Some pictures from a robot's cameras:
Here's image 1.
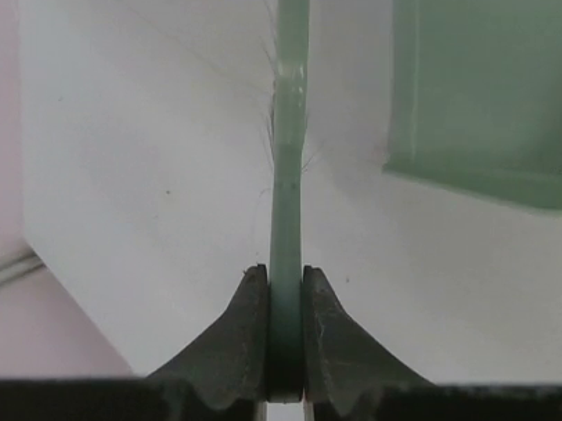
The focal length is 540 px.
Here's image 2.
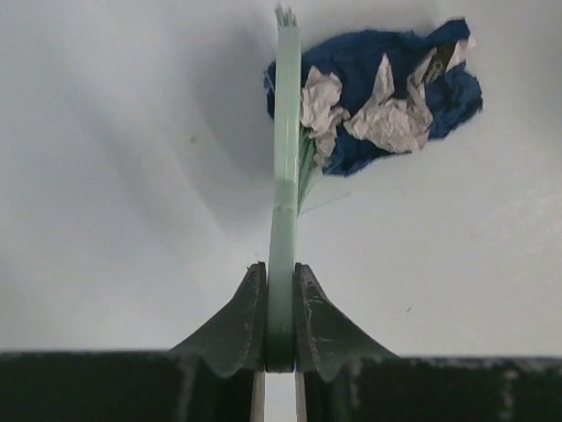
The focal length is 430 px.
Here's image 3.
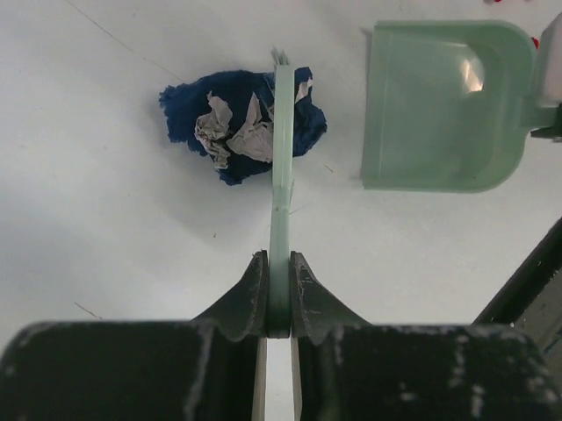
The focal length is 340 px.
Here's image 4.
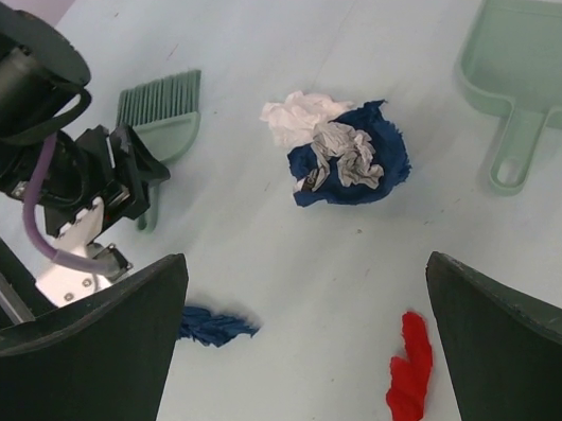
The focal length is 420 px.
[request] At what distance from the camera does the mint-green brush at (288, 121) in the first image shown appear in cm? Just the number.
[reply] 17.1
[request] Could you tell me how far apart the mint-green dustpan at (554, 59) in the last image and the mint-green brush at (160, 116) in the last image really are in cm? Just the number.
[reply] 40.4
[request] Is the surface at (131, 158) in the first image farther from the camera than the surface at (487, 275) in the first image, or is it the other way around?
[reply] surface at (131, 158) in the first image
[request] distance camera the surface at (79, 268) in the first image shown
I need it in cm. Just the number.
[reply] 66.2
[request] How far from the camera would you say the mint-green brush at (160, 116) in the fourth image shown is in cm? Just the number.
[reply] 49.4
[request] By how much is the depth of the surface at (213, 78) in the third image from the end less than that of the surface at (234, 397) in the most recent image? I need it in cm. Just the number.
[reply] 8.1
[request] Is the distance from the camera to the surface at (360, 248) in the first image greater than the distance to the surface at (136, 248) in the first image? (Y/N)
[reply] N.
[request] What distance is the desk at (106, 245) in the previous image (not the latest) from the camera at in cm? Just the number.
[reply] 28.1
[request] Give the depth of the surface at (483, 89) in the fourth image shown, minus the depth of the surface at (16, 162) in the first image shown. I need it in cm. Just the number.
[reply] -30.1
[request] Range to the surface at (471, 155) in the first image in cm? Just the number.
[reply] 27.1
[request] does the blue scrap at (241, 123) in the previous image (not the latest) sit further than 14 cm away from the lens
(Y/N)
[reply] Y.
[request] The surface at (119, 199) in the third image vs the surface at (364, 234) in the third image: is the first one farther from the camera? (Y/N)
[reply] N.
